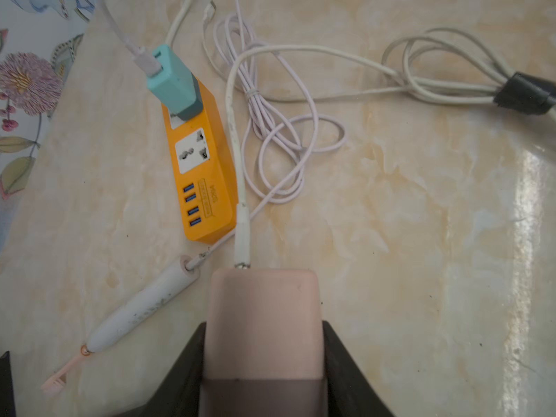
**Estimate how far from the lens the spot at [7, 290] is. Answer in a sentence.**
The camera is 0.310 m from the spot at [7, 290].

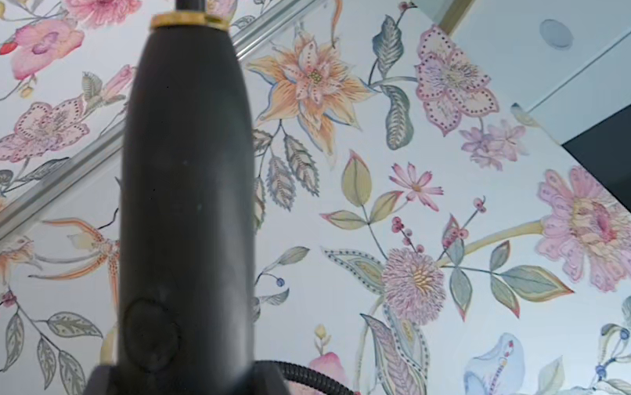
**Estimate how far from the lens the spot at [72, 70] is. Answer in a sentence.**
The camera is 0.634 m from the spot at [72, 70].

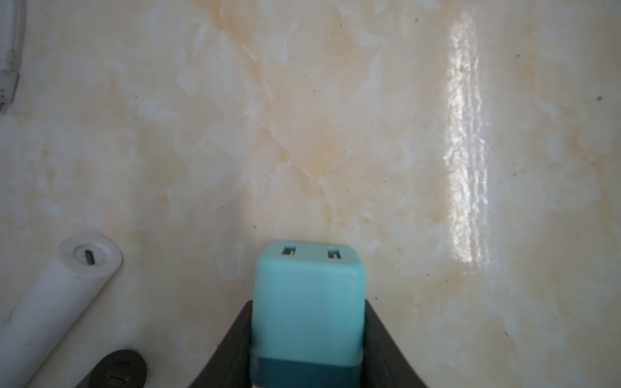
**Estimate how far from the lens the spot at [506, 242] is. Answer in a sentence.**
The camera is 0.090 m from the spot at [506, 242].

